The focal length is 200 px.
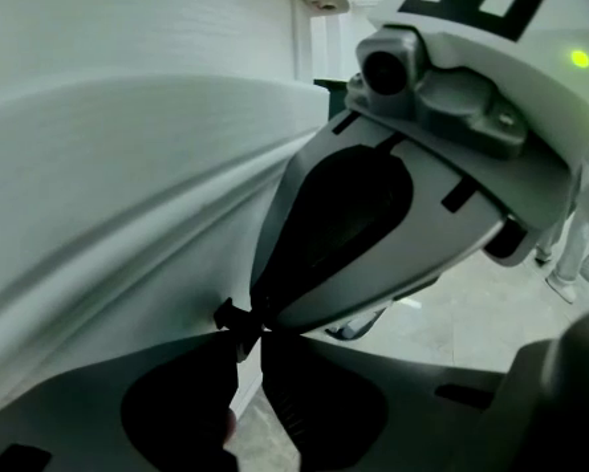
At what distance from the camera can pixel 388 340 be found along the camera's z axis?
2.156 feet

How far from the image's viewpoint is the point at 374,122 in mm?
86

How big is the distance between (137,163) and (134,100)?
2.3 centimetres

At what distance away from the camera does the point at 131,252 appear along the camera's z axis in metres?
0.059

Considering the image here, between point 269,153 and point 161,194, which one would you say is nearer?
point 161,194

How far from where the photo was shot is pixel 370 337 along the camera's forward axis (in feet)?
2.157

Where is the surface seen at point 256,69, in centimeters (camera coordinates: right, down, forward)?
(-1.9, -10.5, 10.4)

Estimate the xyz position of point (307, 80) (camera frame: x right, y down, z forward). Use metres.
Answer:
(0.018, -0.148, 0.166)

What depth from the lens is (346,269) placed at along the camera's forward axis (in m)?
0.070

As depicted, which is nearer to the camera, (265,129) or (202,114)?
(202,114)

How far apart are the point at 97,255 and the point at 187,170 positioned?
5.2 cm

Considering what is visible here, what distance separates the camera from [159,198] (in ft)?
0.222

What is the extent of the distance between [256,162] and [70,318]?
0.402 ft

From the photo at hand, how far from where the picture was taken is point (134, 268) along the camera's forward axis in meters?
0.062

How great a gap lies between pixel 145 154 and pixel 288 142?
103 mm

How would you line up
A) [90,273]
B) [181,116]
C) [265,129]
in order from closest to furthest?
[90,273]
[181,116]
[265,129]

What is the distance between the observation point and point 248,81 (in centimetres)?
10.0

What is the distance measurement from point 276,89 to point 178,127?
0.275ft

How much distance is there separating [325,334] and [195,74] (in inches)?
27.95

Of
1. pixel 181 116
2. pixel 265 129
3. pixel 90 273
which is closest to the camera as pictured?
pixel 90 273

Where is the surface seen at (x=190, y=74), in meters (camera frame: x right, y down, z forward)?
(-0.041, -0.071, 0.065)

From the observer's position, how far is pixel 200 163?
86 mm

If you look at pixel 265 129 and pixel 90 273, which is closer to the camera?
pixel 90 273
